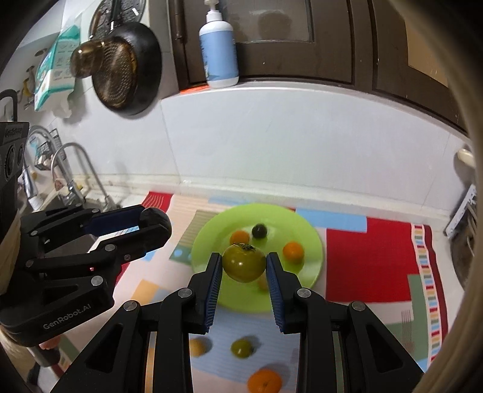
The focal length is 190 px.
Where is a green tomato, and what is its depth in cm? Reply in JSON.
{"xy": [244, 262], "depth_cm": 10.9}
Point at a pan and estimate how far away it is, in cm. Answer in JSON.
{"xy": [127, 79], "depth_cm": 23.2}
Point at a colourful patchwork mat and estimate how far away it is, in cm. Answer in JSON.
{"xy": [368, 260], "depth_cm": 27.0}
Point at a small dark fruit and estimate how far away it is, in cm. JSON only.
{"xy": [259, 230], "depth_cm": 32.0}
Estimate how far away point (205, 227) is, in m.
0.343
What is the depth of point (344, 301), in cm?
22.7
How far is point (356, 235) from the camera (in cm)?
31.2
